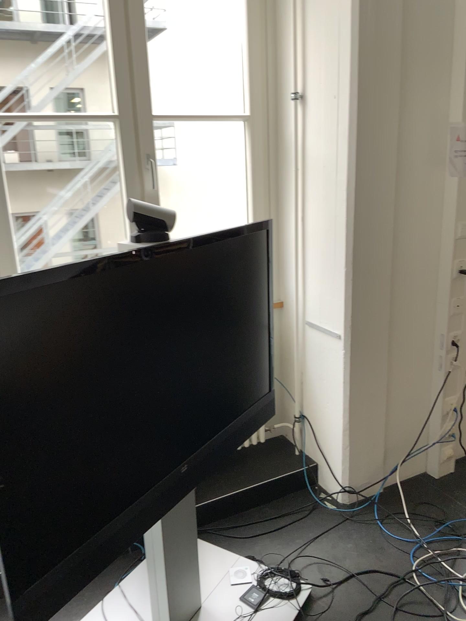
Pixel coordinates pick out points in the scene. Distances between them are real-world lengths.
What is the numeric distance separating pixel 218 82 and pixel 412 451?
2.20 meters

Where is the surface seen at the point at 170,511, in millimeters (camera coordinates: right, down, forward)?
(-202, 679, 1692)

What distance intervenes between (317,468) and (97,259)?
1834 mm

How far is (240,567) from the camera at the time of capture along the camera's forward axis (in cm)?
209

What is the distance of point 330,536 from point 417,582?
0.40 meters

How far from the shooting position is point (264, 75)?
2.45m

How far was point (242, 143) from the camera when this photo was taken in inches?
114

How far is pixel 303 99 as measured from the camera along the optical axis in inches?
90.0

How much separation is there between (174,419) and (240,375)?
400mm

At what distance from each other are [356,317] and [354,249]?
1.01 feet

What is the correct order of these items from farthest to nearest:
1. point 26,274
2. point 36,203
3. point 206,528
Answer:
point 206,528
point 36,203
point 26,274

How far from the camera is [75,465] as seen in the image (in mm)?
1287

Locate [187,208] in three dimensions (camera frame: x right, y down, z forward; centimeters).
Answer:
(-27, -56, 306)

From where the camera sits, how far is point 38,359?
1.16m

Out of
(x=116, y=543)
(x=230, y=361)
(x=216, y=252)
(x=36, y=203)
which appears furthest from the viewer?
(x=36, y=203)

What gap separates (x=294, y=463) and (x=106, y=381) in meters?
1.58

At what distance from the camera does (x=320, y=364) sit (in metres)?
2.53

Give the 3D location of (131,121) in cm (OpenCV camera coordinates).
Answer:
(-42, -77, 218)

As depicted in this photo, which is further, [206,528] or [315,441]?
[315,441]

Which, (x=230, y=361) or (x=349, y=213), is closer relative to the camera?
(x=230, y=361)

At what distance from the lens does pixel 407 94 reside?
2.18m

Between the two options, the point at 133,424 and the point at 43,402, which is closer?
the point at 43,402

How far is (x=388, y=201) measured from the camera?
7.25 ft
